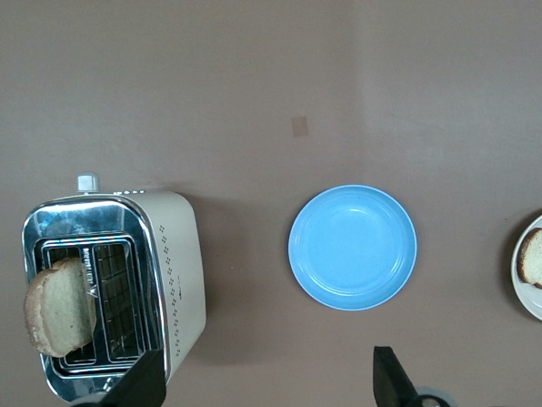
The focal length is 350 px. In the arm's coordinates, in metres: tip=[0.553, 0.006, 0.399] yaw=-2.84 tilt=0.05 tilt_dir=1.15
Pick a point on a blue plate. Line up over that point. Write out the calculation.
Blue plate: pixel (352, 239)
Spot straight below the gripper: (296, 231)
Error right in the picture: about 0.090 m
Error up in the picture: about -0.015 m
Picture right, in the arm's axes = (cos(yaw), sin(yaw)) = (cos(-2.84), sin(-2.84)) = (-0.955, -0.297)
Picture up, in the arm's axes = (-sin(yaw), cos(yaw)) = (0.297, -0.955)
Move = error right * picture right + error up * picture up = 0.090 * (-0.955, -0.297) + (-0.015) * (0.297, -0.955) = (-0.090, -0.012) m
New position = tip + move = (0.553, 0.006) + (-0.090, -0.012) = (0.463, -0.006) m
Length of the move = sqrt((-0.090)^2 + (-0.012)^2) = 0.091 m
Already lined up (within 0.02 m)? 0.091 >= 0.02, so no
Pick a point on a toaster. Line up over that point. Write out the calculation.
Toaster: pixel (134, 239)
Spot straight below the gripper: (296, 231)
Error right in the picture: about -0.175 m
Error up in the picture: about 0.018 m (as if seen from straight overhead; perspective puts the point's pixel below the landing spot)
Picture right, in the arm's axes = (cos(yaw), sin(yaw)) = (cos(-2.84), sin(-2.84)) = (-0.955, -0.297)
Picture up, in the arm's axes = (-sin(yaw), cos(yaw)) = (0.297, -0.955)
Move = error right * picture right + error up * picture up = -0.175 * (-0.955, -0.297) + 0.018 * (0.297, -0.955) = (0.172, 0.035) m
New position = tip + move = (0.553, 0.006) + (0.172, 0.035) = (0.725, 0.041) m
Length of the move = sqrt(0.172^2 + 0.035^2) = 0.176 m
Already lined up (within 0.02 m)? 0.176 >= 0.02, so no
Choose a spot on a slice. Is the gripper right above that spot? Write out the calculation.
Slice: pixel (59, 309)
Spot straight below the gripper: (296, 231)
Error right in the picture: about -0.253 m
Error up in the picture: about -0.055 m
Picture right, in the arm's axes = (cos(yaw), sin(yaw)) = (cos(-2.84), sin(-2.84)) = (-0.955, -0.297)
Picture up, in the arm's axes = (-sin(yaw), cos(yaw)) = (0.297, -0.955)
Move = error right * picture right + error up * picture up = -0.253 * (-0.955, -0.297) + (-0.055) * (0.297, -0.955) = (0.225, 0.128) m
New position = tip + move = (0.553, 0.006) + (0.225, 0.128) = (0.778, 0.134) m
Length of the move = sqrt(0.225^2 + 0.128^2) = 0.259 m
Lined up (within 0.02 m)? 0.259 >= 0.02, so no
